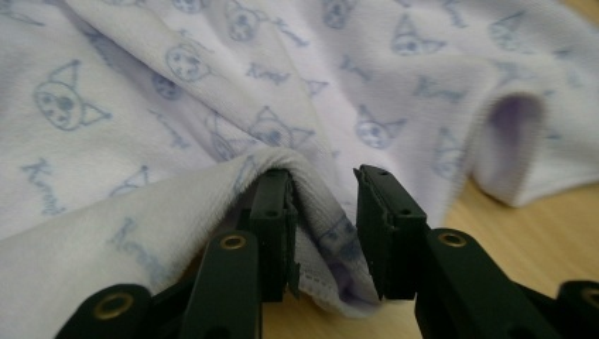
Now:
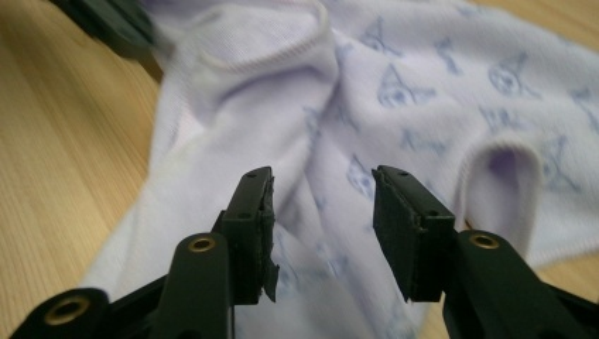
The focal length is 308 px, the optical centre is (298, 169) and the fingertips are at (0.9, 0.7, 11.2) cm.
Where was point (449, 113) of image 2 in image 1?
[466, 63]
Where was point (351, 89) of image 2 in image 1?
[364, 36]
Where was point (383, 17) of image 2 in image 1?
out of view
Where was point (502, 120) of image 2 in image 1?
[509, 72]
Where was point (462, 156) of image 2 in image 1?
[476, 103]
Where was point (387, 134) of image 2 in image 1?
[402, 81]
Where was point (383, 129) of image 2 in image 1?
[398, 76]
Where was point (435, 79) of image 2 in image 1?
[443, 32]
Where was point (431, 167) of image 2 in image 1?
[445, 114]
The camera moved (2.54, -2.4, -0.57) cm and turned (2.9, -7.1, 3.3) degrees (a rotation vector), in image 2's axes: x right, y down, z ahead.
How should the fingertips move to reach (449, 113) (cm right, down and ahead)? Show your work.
Same point in image 1: (466, 63)
Lens distortion: small
Without the rotation = (466, 63) rotated by (-2.9, 7.1, -3.3) degrees = (509, 61)
Shift in x = 509 - 449 = 60 px
Pixels from centre = 509 - 298 = 211 px
Depth = (focal length × move right - pixels from centre × move ahead) / shift = (308 × 2.54 - 211 × (-0.57)) / 60 = (782.32 - (-120.27)) / 60 = 902.59 / 60 = 15.0 cm
Right of the camera = (x - centre x) × depth / focal length = (449 - 298) × 15.0 / 308 = 7.4 cm
Down from the camera = (y - centre y) × depth / focal length = (113 - 169) × 15.0 / 308 = -2.7 cm
From the fingertips = (right, down, depth) - fingertips = (7.4, -2.7, 15.0) - (0.9, 0.7, 11.2) = (6.5, -3.4, 3.8) cm
Would closing now pinch that exact spot? no
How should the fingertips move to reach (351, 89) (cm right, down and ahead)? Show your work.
Same point in image 1: (364, 36)
Lens distortion: small
Without the rotation = (364, 36) rotated by (-2.9, 7.1, -3.3) degrees = (396, 45)
Shift in x = 396 - 351 = 45 px
Pixels from centre = 396 - 298 = 98 px
Depth = (focal length × move right - pixels from centre × move ahead) / shift = (308 × 2.54 - 98 × (-0.57)) / 45 = (782.32 - (-55.86)) / 45 = 838.18 / 45 = 18.6 cm
Right of the camera = (x - centre x) × depth / focal length = (351 - 298) × 18.6 / 308 = 3.2 cm
Down from the camera = (y - centre y) × depth / focal length = (89 - 169) × 18.6 / 308 = -4.8 cm
From the fingertips = (right, down, depth) - fingertips = (3.2, -4.8, 18.6) - (0.9, 0.7, 11.2) = (2.3, -5.5, 7.4) cm
Would closing now pinch that exact spot? no
